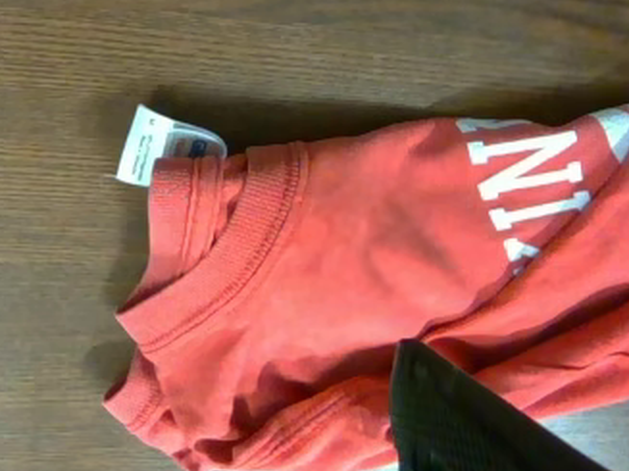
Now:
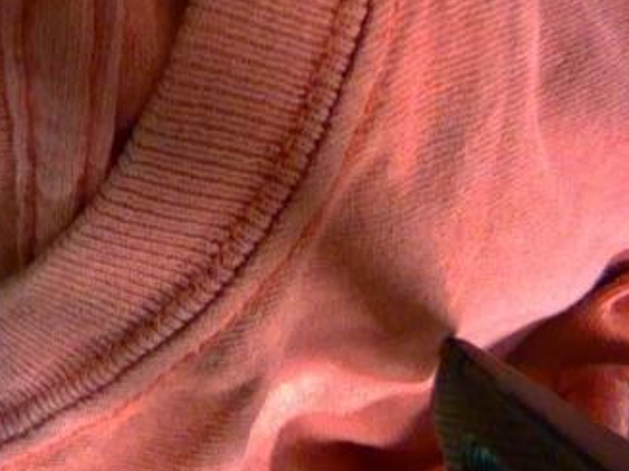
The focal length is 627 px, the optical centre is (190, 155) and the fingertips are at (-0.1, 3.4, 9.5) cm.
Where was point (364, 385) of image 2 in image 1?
[299, 348]
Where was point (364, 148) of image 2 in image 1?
[285, 252]
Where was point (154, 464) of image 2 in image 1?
[214, 355]
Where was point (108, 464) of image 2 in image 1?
[197, 354]
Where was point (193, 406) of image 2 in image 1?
[229, 333]
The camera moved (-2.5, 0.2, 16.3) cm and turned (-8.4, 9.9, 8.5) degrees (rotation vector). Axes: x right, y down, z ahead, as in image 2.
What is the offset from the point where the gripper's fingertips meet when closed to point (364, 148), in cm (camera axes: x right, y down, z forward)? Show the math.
Same point in image 1: (285, 252)
Lens distortion: small
With the camera's turn undone = (285, 252) rotated by (8.4, -9.9, -8.5) degrees = (182, 152)
Shift in x = 182 - 364 = -182 px
Pixels from centre = 182 - 190 = -8 px
Depth = (focal length · move right - pixels from centre · move ahead) / shift = (627 · (-2.5) - (-8) · 16.3) / (-182) = (-1567.5 - (-130.4)) / (-182) = -1437.1 / (-182) = 7.9 cm
Right of the camera = (x - centre x) · depth / focal length = (364 - 190) · 7.9 / 627 = 2.2 cm
Down from the camera = (y - centre y) · depth / focal length = (148 - 155) · 7.9 / 627 = -0.1 cm
Offset = (right, down, depth) - fingertips = (2.2, -0.1, 7.9) - (-0.1, 3.4, 9.5) = (2.3, -3.5, -1.6) cm
Between the fingers? no
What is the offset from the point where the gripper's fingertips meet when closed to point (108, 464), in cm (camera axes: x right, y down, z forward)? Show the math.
Same point in image 1: (197, 354)
Lens distortion: small
With the camera's turn undone = (197, 354) rotated by (8.4, -9.9, -8.5) degrees = (112, 263)
Shift in y = 263 - 464 = -201 px
Pixels from centre = 263 - 155 = 108 px
Depth = (focal length · move down - pixels from centre · move ahead) / shift = (627 · 0.2 - 108 · 16.3) / (-201) = (125.4 - 1760.4) / (-201) = -1635 / (-201) = 8.1 cm
Right of the camera = (x - centre x) · depth / focal length = (108 - 190) · 8.1 / 627 = -1.1 cm
Down from the camera = (y - centre y) · depth / focal length = (464 - 155) · 8.1 / 627 = 4.0 cm
Offset = (right, down, depth) - fingertips = (-1.1, 4.0, 8.1) - (-0.1, 3.4, 9.5) = (-1.0, 0.6, -1.4) cm
Between the fingers? yes
